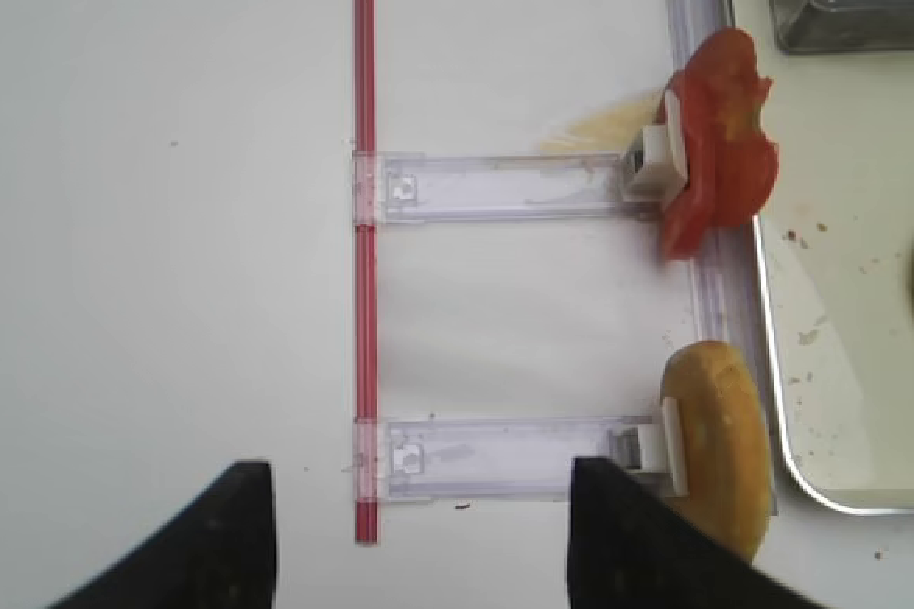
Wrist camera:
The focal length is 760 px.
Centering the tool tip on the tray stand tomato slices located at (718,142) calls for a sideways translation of fourteen centimetres right.
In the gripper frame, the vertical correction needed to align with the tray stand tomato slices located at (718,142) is three centimetres up.
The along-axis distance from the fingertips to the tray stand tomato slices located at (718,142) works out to twenty-five centimetres.
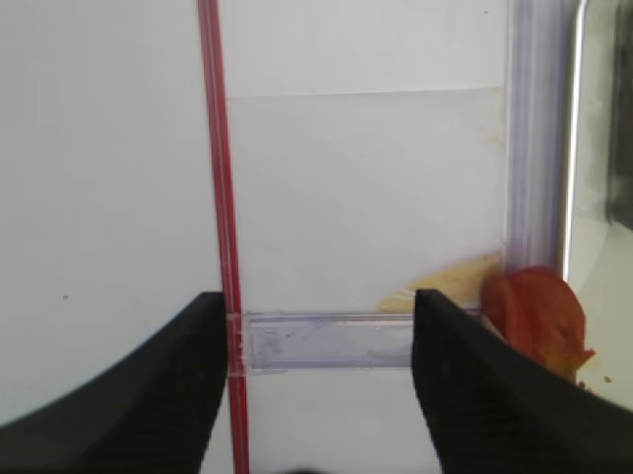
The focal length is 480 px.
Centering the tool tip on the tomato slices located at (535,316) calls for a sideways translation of eleven centimetres right.
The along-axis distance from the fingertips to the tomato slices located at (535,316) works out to eleven centimetres.
